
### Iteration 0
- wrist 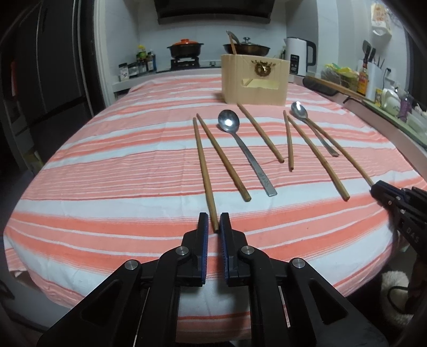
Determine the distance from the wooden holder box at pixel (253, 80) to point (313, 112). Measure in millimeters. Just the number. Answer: 178

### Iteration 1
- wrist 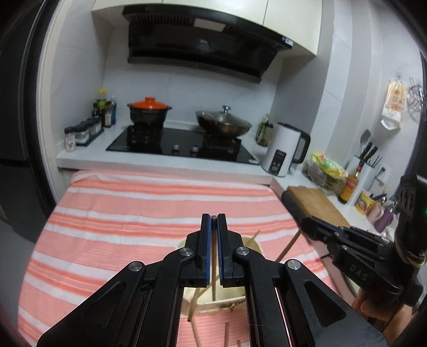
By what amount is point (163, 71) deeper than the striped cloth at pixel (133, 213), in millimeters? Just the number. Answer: 444
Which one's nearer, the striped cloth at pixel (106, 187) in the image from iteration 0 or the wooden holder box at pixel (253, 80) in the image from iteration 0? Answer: striped cloth

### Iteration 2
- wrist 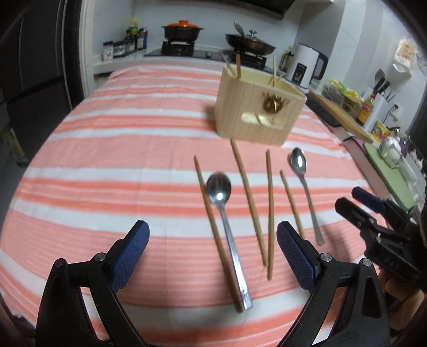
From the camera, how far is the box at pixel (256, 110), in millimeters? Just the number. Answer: 270
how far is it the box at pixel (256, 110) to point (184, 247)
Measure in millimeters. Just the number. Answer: 247
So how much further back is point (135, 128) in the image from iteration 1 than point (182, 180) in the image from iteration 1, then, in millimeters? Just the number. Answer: 151
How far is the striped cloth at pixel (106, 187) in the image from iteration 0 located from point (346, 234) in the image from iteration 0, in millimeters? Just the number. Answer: 247
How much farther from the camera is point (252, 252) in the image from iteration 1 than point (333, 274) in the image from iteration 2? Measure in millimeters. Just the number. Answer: 28
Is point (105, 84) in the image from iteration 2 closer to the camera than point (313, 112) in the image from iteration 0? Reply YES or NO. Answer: NO.
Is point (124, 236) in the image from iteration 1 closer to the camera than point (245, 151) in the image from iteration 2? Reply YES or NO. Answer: NO.
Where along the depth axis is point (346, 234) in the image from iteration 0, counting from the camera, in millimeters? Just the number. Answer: 100
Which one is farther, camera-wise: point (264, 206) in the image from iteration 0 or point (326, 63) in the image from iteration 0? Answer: point (326, 63) in the image from iteration 0
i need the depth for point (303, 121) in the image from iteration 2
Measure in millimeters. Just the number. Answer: 471
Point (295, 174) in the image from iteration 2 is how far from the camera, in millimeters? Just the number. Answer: 290
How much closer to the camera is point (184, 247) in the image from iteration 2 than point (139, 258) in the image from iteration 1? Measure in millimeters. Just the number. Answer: 162
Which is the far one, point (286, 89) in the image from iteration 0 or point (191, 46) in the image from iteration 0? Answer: point (191, 46) in the image from iteration 0
